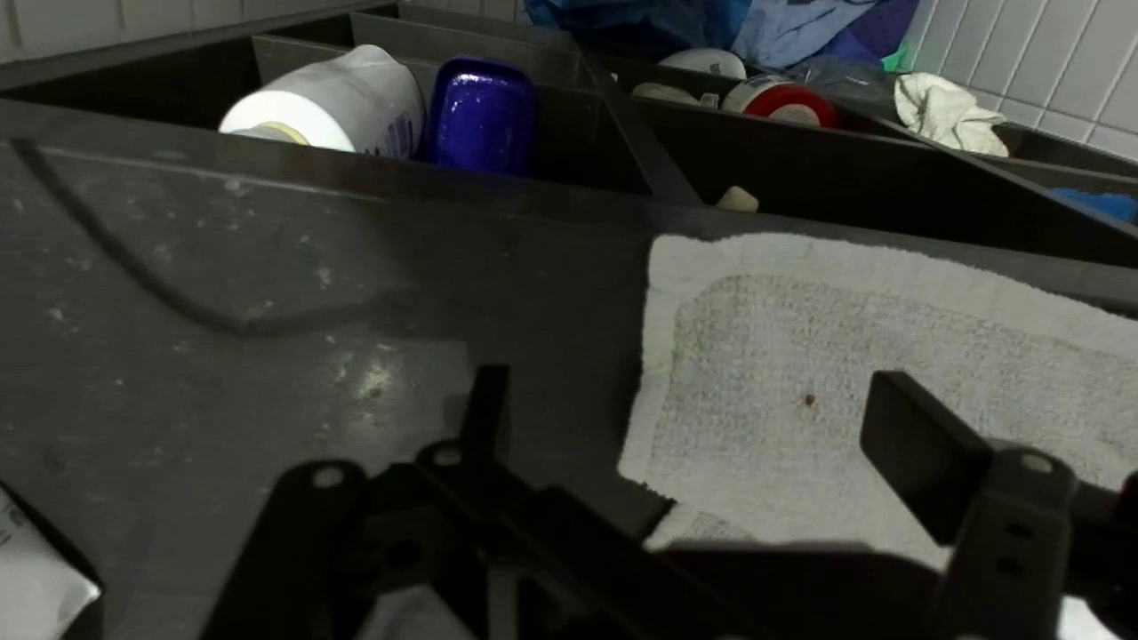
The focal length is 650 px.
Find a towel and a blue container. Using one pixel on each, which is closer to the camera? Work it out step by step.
Towel: at (942, 116), depth ~ 69.0 cm
Blue container: at (484, 103), depth ~ 45.0 cm
Comparison: 45.0 < 69.0
Answer: blue container
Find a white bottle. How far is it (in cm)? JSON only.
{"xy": [341, 105], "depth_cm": 31.1}
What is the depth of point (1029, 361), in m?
0.210
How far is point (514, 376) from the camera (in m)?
0.213
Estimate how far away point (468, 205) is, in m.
0.189
